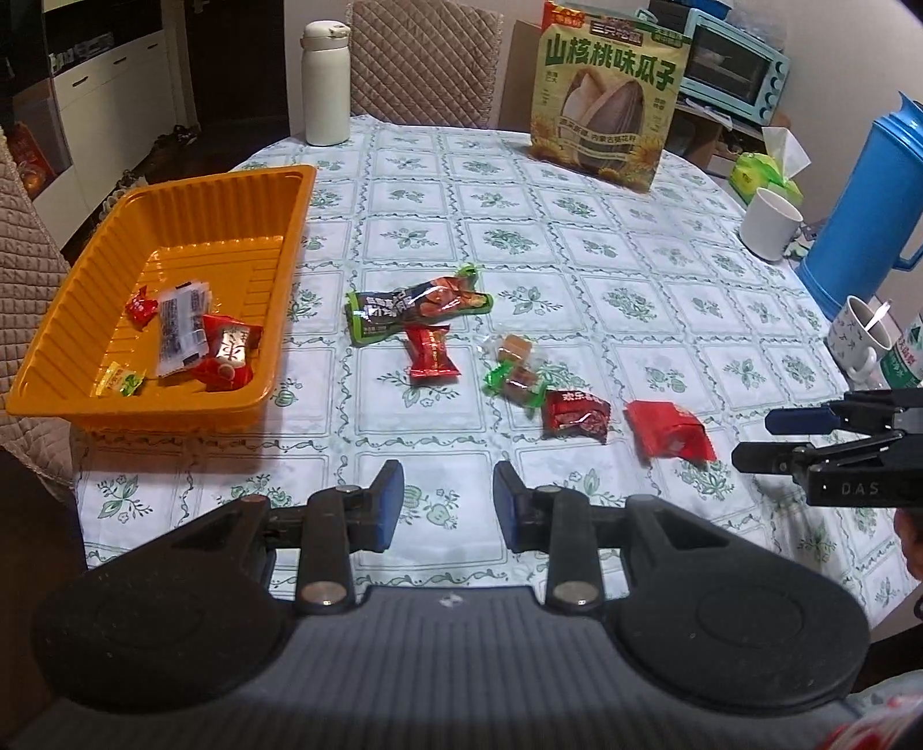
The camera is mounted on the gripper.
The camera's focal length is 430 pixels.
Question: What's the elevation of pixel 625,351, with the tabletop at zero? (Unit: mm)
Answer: Its height is 0 millimeters.

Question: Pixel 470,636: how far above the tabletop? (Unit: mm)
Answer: It's 175 millimeters up.

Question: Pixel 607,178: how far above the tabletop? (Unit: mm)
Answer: Its height is 0 millimeters.

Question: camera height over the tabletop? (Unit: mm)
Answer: It's 238 millimeters up.

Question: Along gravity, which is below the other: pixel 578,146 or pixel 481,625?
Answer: It's pixel 578,146.

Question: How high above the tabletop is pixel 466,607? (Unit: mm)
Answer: Its height is 171 millimeters.

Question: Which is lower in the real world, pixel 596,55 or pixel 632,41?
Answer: Pixel 596,55 is lower.

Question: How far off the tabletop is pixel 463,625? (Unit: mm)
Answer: Its height is 173 millimeters.

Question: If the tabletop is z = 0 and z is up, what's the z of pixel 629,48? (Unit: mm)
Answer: It's 203 millimeters up.

